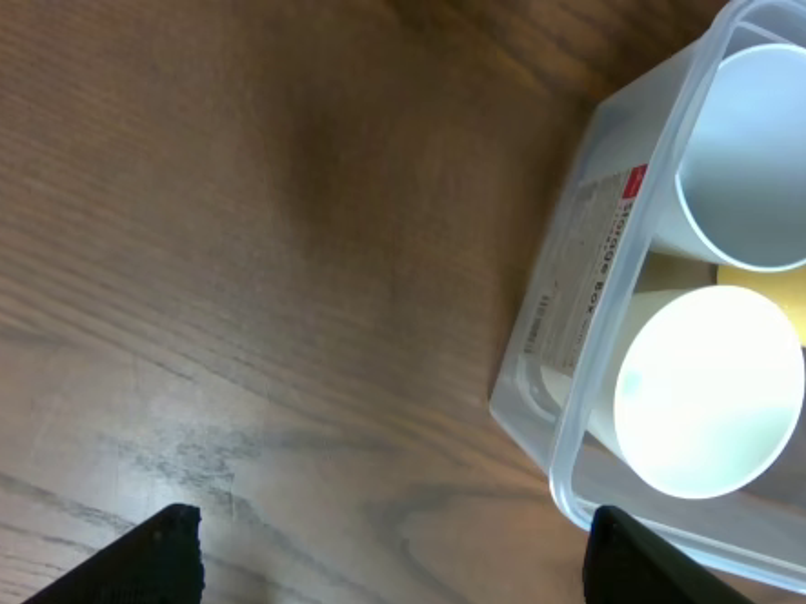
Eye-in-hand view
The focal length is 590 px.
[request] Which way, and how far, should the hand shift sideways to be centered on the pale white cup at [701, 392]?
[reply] Just about 115mm right.
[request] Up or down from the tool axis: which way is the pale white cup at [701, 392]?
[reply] It's down.
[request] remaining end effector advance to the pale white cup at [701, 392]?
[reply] Approximately 111mm.
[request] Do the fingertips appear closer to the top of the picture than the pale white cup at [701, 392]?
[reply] No.
